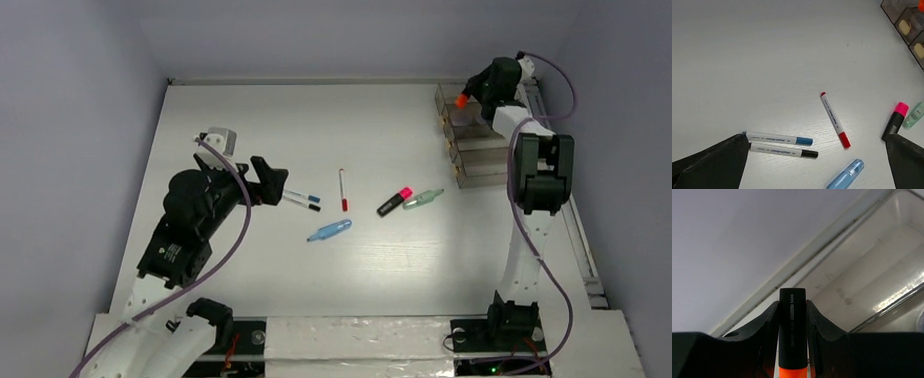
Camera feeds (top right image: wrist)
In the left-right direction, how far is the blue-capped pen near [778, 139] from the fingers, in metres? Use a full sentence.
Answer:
The left-right offset of the blue-capped pen near [778, 139] with respect to the end effector is 0.08 metres left.
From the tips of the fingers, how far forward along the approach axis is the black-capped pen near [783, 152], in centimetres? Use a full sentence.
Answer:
Along where the gripper points, the separation between its tips and the black-capped pen near [783, 152] is 12 centimetres.
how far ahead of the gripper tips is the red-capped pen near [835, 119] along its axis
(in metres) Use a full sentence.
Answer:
The forward offset of the red-capped pen near [835, 119] from the gripper's fingertips along the tool axis is 0.20 metres.
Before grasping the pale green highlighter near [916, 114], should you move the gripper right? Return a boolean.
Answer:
true
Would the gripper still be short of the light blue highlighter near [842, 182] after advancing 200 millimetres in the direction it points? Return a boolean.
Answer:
false
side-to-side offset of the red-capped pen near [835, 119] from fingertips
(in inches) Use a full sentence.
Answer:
Measured left/right from the fingertips, the red-capped pen near [835, 119] sits 1 inch right.
